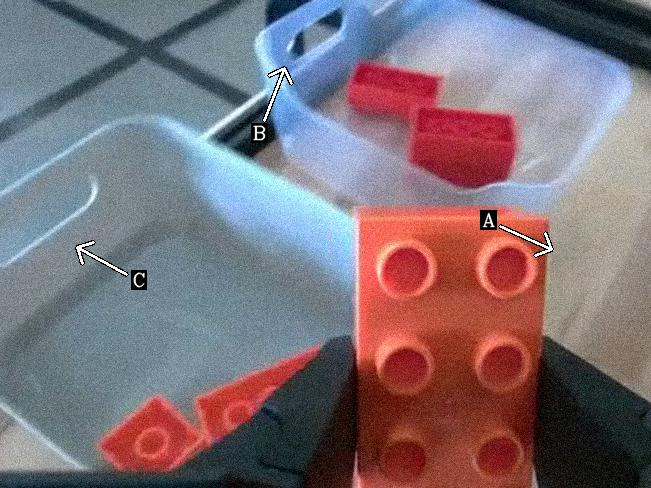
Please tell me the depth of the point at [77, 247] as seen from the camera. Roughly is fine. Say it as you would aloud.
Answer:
twelve inches
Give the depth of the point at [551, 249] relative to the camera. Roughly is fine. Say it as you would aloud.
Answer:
thirteen inches
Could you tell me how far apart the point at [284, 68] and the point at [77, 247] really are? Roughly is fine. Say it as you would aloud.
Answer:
seven inches
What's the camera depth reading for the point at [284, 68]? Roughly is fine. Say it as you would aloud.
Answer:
fourteen inches
